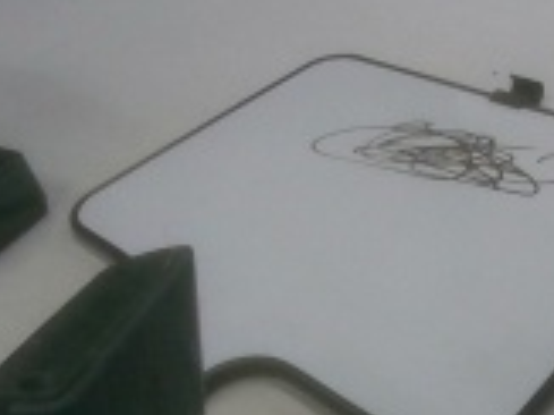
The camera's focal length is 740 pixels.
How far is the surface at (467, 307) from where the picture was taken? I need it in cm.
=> 22 centimeters
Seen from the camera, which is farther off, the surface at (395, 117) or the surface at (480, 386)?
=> The surface at (395, 117)
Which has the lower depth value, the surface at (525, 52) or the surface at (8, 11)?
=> The surface at (525, 52)
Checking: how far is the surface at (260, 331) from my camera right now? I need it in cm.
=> 23 centimeters
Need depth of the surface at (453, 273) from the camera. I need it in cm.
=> 23 centimeters
